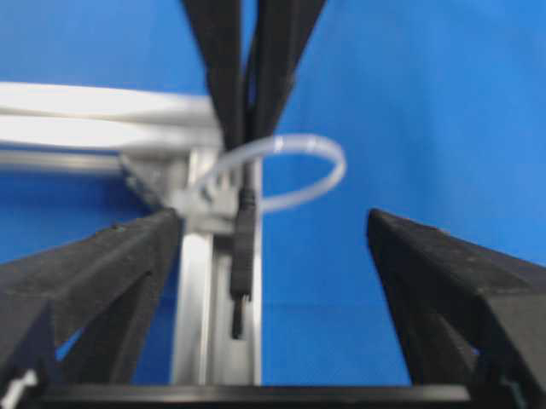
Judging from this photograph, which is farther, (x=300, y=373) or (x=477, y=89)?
(x=477, y=89)

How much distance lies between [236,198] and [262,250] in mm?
39

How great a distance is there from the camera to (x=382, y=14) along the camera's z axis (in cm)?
32.9

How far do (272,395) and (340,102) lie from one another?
235 millimetres

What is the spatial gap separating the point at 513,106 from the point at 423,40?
6.5 centimetres

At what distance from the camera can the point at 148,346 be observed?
20.8 centimetres

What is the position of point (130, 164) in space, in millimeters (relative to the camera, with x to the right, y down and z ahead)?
(-54, -15, 222)

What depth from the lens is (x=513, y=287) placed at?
0.086 metres

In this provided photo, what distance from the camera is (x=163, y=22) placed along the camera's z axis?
0.303 m

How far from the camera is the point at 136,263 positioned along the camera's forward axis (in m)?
0.119

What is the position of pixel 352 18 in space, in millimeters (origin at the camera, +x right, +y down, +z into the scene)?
(53, -109, 324)

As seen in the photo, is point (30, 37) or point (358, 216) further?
point (30, 37)

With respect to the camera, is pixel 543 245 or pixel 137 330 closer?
pixel 137 330

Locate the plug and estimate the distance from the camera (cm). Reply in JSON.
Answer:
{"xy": [243, 256], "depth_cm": 16.2}

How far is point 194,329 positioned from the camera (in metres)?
0.184

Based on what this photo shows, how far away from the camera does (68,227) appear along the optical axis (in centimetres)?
23.1

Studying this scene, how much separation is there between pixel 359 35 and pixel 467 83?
67 millimetres

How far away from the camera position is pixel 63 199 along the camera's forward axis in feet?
0.780
